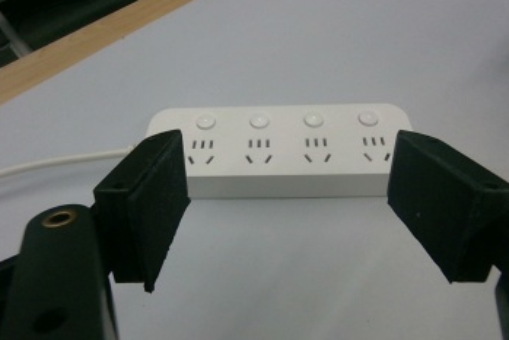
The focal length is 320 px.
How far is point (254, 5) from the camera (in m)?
0.413
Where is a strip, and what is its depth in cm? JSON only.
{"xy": [277, 152], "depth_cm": 23.4}
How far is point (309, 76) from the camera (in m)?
0.326
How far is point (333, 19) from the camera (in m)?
0.383
